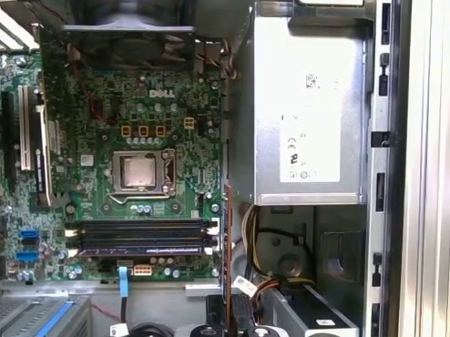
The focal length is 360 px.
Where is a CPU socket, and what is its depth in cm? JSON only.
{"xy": [144, 174], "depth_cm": 38.5}
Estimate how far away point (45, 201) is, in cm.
32.3
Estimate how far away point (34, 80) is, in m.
0.376
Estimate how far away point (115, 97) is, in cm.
38.2
